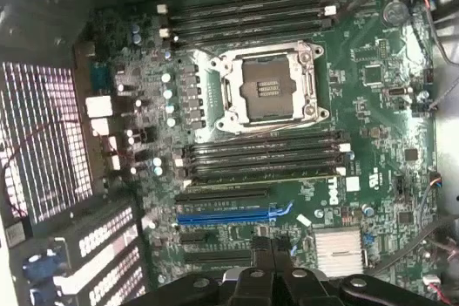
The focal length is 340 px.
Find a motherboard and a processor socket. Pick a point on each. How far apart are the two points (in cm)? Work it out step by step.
Motherboard: pixel (276, 119), depth ≈ 31.1 cm
Processor socket: pixel (268, 81), depth ≈ 30.9 cm
Difference across the image ≈ 3.5 cm
Depth difference = 31.1 − 30.9 = 0.2 cm
Distance = √(difference across the image² + depth difference²) = √(3.5² + 0.2²) = 3.5 cm
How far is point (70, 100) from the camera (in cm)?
28.8
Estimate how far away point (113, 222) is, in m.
0.300
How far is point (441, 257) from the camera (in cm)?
31.6
